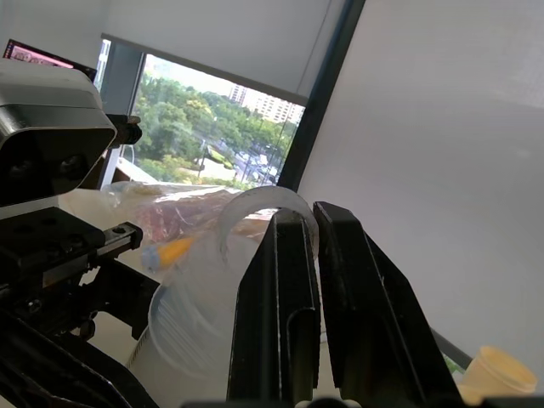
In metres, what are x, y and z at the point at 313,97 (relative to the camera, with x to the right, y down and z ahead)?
(0.109, -0.254, 0.804)

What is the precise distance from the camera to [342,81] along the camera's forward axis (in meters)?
0.772

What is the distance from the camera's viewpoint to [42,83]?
105 millimetres

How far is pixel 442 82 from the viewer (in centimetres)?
61.9

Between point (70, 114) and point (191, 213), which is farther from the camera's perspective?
point (191, 213)

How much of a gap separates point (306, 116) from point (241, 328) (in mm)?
793

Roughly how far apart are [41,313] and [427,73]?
71.1cm

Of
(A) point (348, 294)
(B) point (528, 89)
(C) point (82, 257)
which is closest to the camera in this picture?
(A) point (348, 294)

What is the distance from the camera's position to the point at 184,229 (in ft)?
1.699

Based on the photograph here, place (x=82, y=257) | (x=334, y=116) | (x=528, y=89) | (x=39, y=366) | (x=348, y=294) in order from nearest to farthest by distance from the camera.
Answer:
(x=348, y=294) → (x=39, y=366) → (x=82, y=257) → (x=528, y=89) → (x=334, y=116)

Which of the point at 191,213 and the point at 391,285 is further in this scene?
the point at 191,213

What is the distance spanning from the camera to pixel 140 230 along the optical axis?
0.172 meters

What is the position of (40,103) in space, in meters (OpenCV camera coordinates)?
(-0.070, -0.031, 0.101)

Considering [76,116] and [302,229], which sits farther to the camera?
[76,116]

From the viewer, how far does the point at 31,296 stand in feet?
0.395

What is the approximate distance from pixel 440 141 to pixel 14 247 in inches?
25.87

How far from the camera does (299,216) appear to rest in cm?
8.6

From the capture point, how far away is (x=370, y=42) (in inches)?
28.72

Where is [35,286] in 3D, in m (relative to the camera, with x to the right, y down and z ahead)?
(-0.085, 0.031, 0.121)

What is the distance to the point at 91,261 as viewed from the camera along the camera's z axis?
14.0cm

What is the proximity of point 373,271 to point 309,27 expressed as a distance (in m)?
0.941

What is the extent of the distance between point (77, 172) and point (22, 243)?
0.104ft
